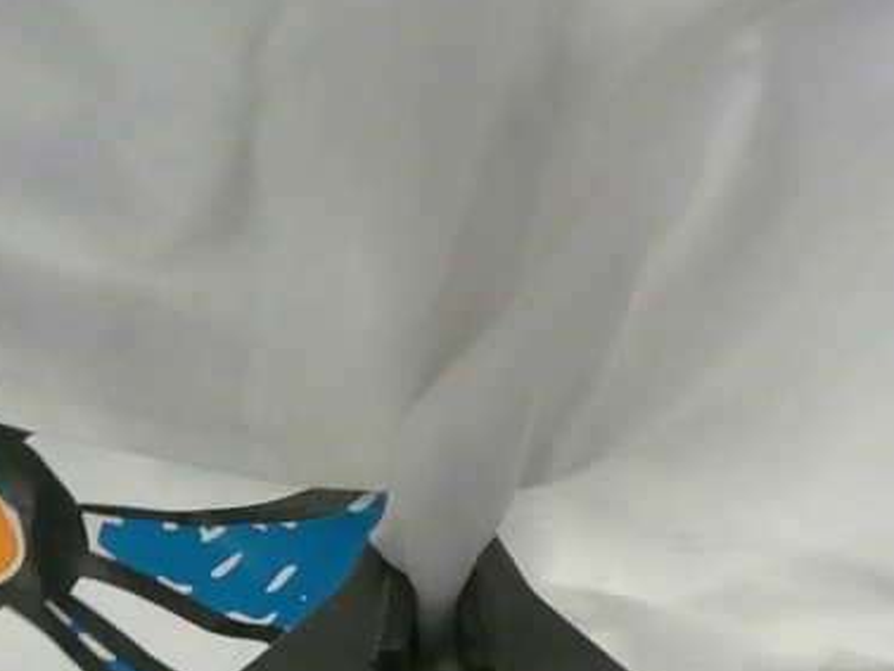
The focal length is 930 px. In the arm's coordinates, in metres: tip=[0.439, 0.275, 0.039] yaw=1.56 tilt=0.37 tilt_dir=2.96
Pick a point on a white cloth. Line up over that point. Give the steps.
White cloth: at (719, 193)
Going straight down, the gripper lands at: (429, 457)
Offset right in the picture ≈ 0.046 m
Offset up in the picture ≈ 0.049 m
Picture right, in the arm's axes = (cos(yaw), sin(yaw)) = (cos(1.56), sin(1.56)) = (0.011, 1.000)
Picture up, in the arm's axes = (-sin(yaw), cos(yaw)) = (-1.000, 0.011)
Move = offset right * picture right + offset up * picture up = 0.046 * (0.011, 1.000) + 0.049 * (-1.000, 0.011) = (-0.048, 0.047) m
New position = tip + move = (0.439, 0.275) + (-0.048, 0.047) = (0.391, 0.322) m
Distance to move = sqrt((-0.048)^2 + 0.047^2) = 0.067 m
Already lined up (within 0.02 m)? 0.067 >= 0.02, so no
